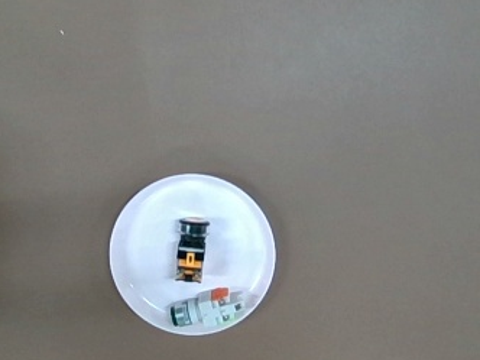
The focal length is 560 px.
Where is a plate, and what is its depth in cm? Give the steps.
Position in the image: (240, 262)
Edges: (110, 254), (275, 254)
Apparent span = 275 - 110 = 165 px
Physical span ~ 18.4 cm
Distance = focal length * physical span / apparent span = 560 * 18.4 / 165 = 62.4 cm
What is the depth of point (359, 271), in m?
0.637
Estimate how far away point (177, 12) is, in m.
0.593
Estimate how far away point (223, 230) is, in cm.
62.5
